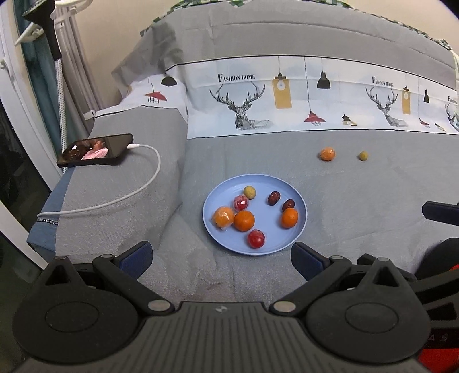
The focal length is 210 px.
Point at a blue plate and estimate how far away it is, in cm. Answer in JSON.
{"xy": [298, 229], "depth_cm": 36.7}
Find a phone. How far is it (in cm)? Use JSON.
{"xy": [95, 149], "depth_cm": 33.7}
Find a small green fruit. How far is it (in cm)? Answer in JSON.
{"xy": [363, 155], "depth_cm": 49.2}
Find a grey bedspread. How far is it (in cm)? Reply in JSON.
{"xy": [359, 206], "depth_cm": 39.7}
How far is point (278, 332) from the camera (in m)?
0.048
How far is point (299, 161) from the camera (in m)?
0.526
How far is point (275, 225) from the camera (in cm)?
39.0
